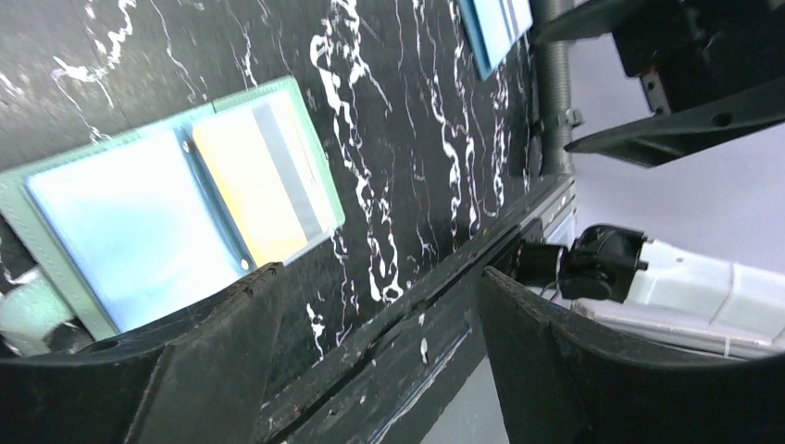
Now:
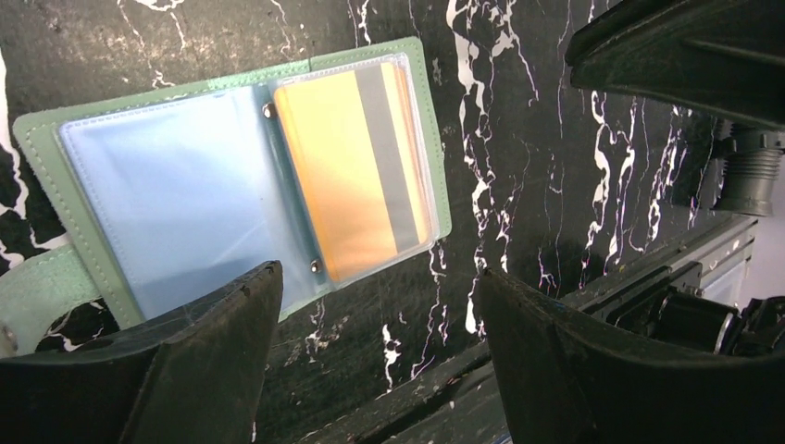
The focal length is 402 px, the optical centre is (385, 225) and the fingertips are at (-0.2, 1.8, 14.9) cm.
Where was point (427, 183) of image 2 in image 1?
[320, 185]
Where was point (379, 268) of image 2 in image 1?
[294, 258]
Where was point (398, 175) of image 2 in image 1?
[297, 182]
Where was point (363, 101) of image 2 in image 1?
[261, 130]
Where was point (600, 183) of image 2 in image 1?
[452, 167]
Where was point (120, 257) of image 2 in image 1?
[91, 280]
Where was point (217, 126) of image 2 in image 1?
[151, 164]
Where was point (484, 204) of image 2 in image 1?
[367, 196]
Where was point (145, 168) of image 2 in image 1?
[100, 205]
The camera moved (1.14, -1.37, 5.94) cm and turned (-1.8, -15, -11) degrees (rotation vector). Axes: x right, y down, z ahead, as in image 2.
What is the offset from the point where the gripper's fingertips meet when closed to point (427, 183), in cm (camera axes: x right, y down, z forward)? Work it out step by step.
Match in image 1: (320, 185)
Lens distortion: small
Without the rotation = (320, 185) rotated by (1.8, 15, 11) degrees = (435, 171)
Disparity in y = 171 - 183 = -12 px
Pixels from centre = 171 - 225 = -54 px
Depth = (focal length * move down - pixels from centre * move ahead) / disparity = (402 * (-1.37) - (-54) * 5.94) / (-12) = (-550.74 - (-320.76)) / (-12) = -229.98 / (-12) = 19.2 cm
Right of the camera = (x - centre x) * depth / focal length = (427 - 385) * 19.2 / 402 = 2.0 cm
Down from the camera = (y - centre y) * depth / focal length = (183 - 225) * 19.2 / 402 = -2.0 cm
Offset = (right, down, depth) - fingertips = (2.0, -2.0, 19.2) - (-0.2, 1.8, 14.9) = (2.2, -3.8, 4.3) cm
Would the fingertips close on that exact spot? no
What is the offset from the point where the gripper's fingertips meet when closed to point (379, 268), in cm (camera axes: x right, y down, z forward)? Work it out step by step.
Match in image 1: (294, 258)
Lens distortion: small
Without the rotation = (294, 258) rotated by (1.8, 15, 11) degrees = (397, 237)
Disparity in y = 237 - 268 = -31 px
Pixels from centre = 237 - 225 = 12 px
Depth = (focal length * move down - pixels from centre * move ahead) / disparity = (402 * (-1.37) - 12 * 5.94) / (-31) = (-550.74 - 71.28) / (-31) = -622.02 / (-31) = 20.1 cm
Right of the camera = (x - centre x) * depth / focal length = (379 - 385) * 20.1 / 402 = -0.3 cm
Down from the camera = (y - centre y) * depth / focal length = (268 - 225) * 20.1 / 402 = 2.2 cm
Offset = (right, down, depth) - fingertips = (-0.3, 2.2, 20.1) - (-0.2, 1.8, 14.9) = (-0.1, 0.4, 5.2) cm
Would the fingertips close on that exact spot? no
